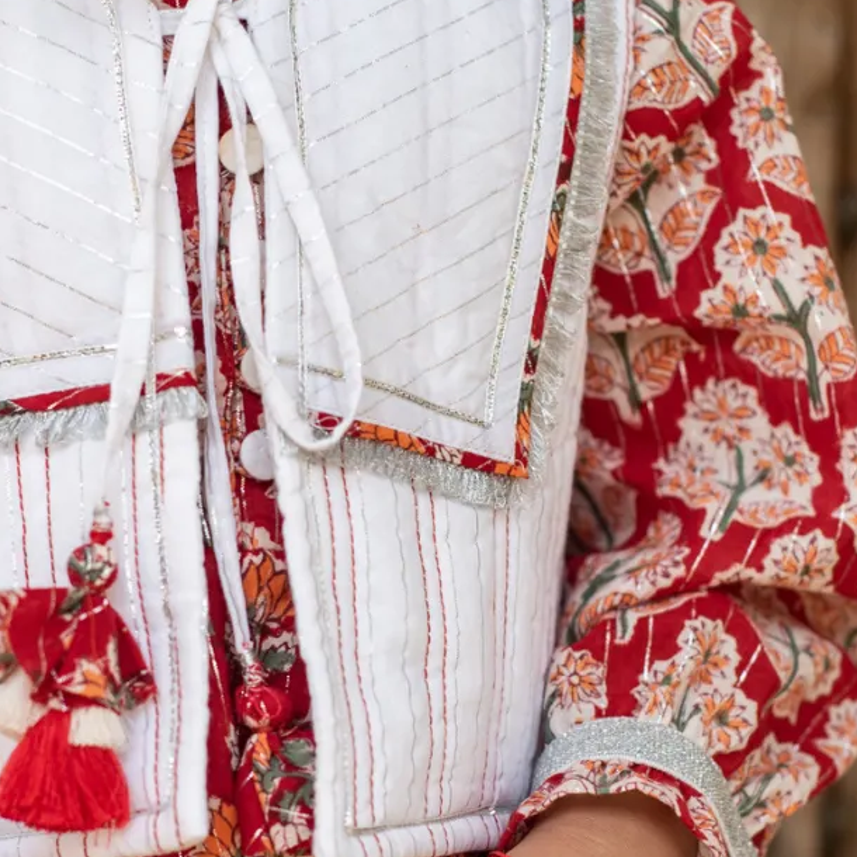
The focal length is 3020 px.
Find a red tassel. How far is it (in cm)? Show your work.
Position in the image: (68, 694)
Edge pixels: (63, 829), (101, 513)
Size in the image = sqrt((101 - 63)^2 + (829 - 513)^2) = 318 px
True size: about 7.5 cm
Distance = focal length * true size / size in the image = 3020 * 7.5 / 318 = 71.2 cm
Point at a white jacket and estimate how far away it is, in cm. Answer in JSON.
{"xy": [55, 271], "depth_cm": 74.2}
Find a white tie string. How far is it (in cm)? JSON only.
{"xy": [242, 103], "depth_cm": 75.1}
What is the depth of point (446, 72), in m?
0.77
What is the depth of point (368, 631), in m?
0.74
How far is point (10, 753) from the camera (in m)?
0.73
